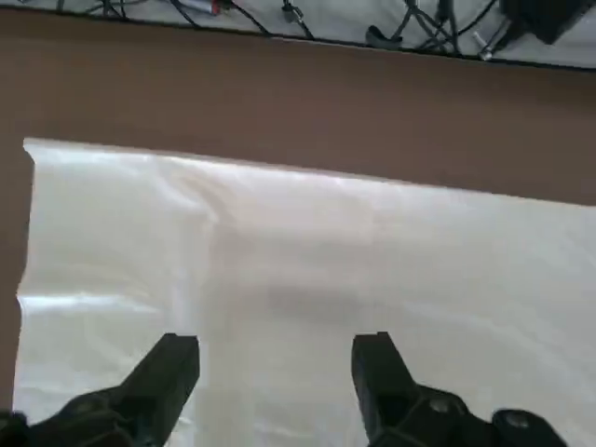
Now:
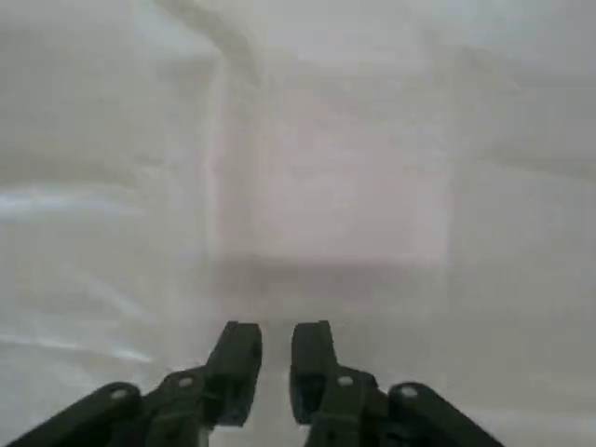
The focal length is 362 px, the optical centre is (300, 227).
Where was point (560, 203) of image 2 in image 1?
[437, 320]
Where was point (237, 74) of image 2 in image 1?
[225, 224]
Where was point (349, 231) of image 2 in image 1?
[296, 332]
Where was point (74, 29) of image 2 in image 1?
[116, 187]
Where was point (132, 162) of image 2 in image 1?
[152, 278]
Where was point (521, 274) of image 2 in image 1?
[410, 365]
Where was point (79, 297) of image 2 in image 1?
[113, 365]
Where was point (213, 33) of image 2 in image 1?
[210, 195]
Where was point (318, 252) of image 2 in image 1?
[275, 345]
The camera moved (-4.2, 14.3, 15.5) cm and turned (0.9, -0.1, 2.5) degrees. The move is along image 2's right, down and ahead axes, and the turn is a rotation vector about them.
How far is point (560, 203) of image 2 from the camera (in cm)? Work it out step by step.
In image 1: (437, 320)
Lens distortion: small
Corrected for the turn = (437, 320) rotated by (-0.9, 0.1, -2.5) degrees = (442, 320)
Disparity in x = 442 − 560 = -118 px
Pixels from centre = 442 − 300 = 142 px
Depth = (focal length × move right − pixels from centre × move ahead) / disparity = (362 × (-4.2) − 142 × 15.5) / (-118) = (-1520.4 − 2201) / (-118) = -3721.4 / (-118) = 31.5 cm
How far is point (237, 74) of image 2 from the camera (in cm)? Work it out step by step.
In image 1: (225, 224)
Lens distortion: small
Corrected for the turn = (225, 224) rotated by (-0.9, 0.1, -2.5) degrees = (226, 233)
Disparity in y = 233 − 74 = 159 px
Pixels from centre = 233 − 227 = 6 px
Depth = (focal length × move down − pixels from centre × move ahead) / disparity = (362 × 14.3 − 6 × 15.5) / 159 = (5176.6 − 93) / 159 = 5083.6 / 159 = 32.0 cm
